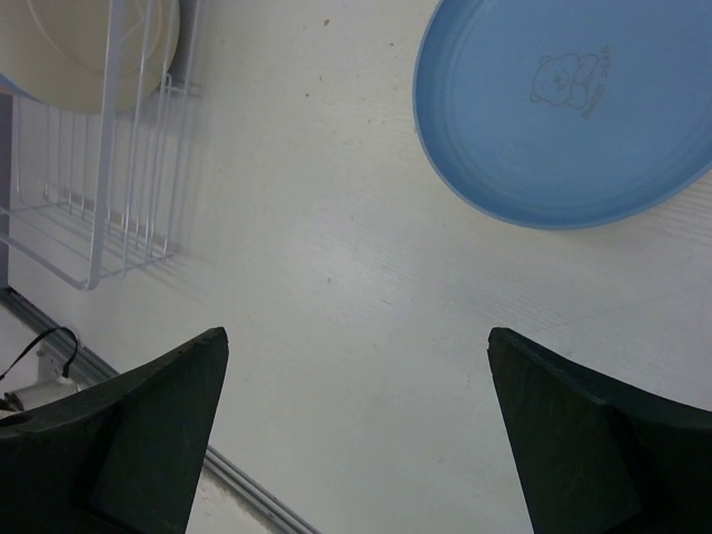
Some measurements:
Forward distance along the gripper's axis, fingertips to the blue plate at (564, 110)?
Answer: The blue plate at (564, 110): 18.5 centimetres.
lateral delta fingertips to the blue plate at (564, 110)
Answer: Roughly 13.7 centimetres to the right.
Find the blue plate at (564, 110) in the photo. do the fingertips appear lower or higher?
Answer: In the photo, the fingertips appear lower than the blue plate at (564, 110).
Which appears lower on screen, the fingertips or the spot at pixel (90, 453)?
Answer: In the frame, the spot at pixel (90, 453) appears lower than the fingertips.
